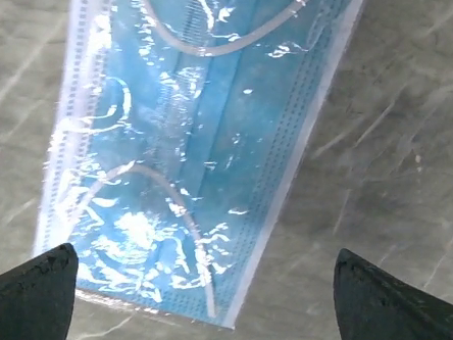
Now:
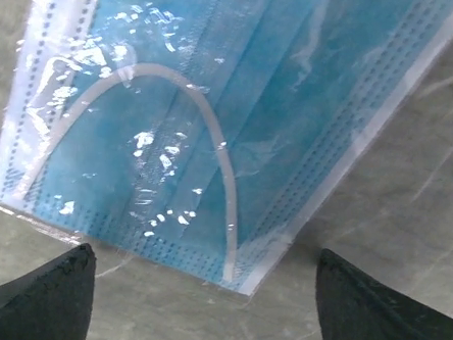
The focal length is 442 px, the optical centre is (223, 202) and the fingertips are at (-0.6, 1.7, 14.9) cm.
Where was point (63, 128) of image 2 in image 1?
[78, 215]
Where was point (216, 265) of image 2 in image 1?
[201, 305]
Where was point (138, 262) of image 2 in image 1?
[143, 311]
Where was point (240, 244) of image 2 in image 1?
[215, 285]
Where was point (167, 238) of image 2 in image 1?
[161, 287]
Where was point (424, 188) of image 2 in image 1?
[339, 222]
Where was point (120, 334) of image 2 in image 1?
out of view
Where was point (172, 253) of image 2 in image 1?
[167, 299]
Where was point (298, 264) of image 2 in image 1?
[264, 297]
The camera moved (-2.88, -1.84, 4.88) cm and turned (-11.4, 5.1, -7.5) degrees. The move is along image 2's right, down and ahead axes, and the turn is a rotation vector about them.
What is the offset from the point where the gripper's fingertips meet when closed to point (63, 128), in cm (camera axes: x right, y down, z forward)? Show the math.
In image 1: (78, 215)
Lens distortion: small
Without the rotation = (78, 215) rotated by (11.4, -5.1, 7.5) degrees = (35, 102)
Shift in x = 35 − 63 = -28 px
Pixels from centre = 35 − 223 = -188 px
Depth = (focal length × move right − pixels from centre × move ahead) ÷ shift = (442 × (-2.88) − (-188) × 4.88) ÷ (-28) = (-1272.96 − (-917.44)) ÷ (-28) = -355.52 ÷ (-28) = 12.7 cm
Right of the camera = (x − centre x) × depth ÷ focal length = (63 − 223) × 12.7 ÷ 442 = -4.6 cm
Down from the camera = (y − centre y) × depth ÷ focal length = (128 − 202) × 12.7 ÷ 442 = -2.1 cm
From the fingertips = (right, down, depth) − fingertips = (-4.6, -2.1, 12.7) − (-0.6, 1.7, 14.9) = (-4.0, -3.8, -2.2) cm
Would closing now pinch that exact spot? no
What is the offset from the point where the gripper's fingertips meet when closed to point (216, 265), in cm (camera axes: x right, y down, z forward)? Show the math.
In image 1: (201, 305)
Lens distortion: small
Without the rotation = (201, 305) rotated by (11.4, -5.1, 7.5) degrees = (155, 210)
Shift in x = 155 − 216 = -61 px
Pixels from centre = 155 − 223 = -68 px
Depth = (focal length × move right − pixels from centre × move ahead) ÷ shift = (442 × (-2.88) − (-68) × 4.88) ÷ (-61) = (-1272.96 − (-331.84)) ÷ (-61) = -941.12 ÷ (-61) = 15.4 cm
Right of the camera = (x − centre x) × depth ÷ focal length = (216 − 223) × 15.4 ÷ 442 = -0.2 cm
Down from the camera = (y − centre y) × depth ÷ focal length = (265 − 202) × 15.4 ÷ 442 = 2.2 cm
From the fingertips = (right, down, depth) − fingertips = (-0.2, 2.2, 15.4) − (-0.6, 1.7, 14.9) = (0.4, 0.5, 0.5) cm
Would closing now pinch that exact spot? yes
